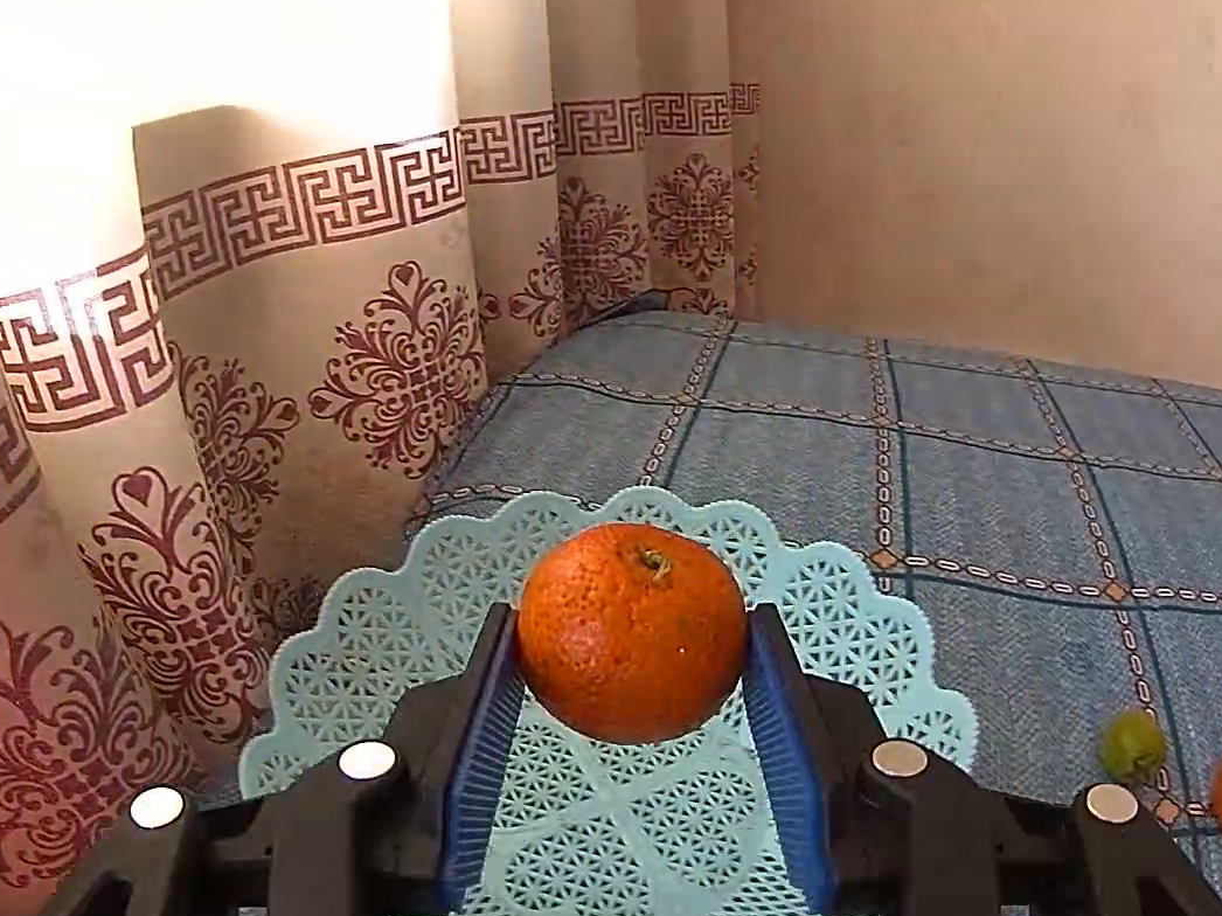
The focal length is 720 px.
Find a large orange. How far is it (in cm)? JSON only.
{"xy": [632, 616], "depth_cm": 10.5}
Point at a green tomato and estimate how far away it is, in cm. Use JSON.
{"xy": [1132, 748], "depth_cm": 20.3}
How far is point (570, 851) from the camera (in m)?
0.208
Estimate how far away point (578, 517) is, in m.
0.288
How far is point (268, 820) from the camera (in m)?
0.072
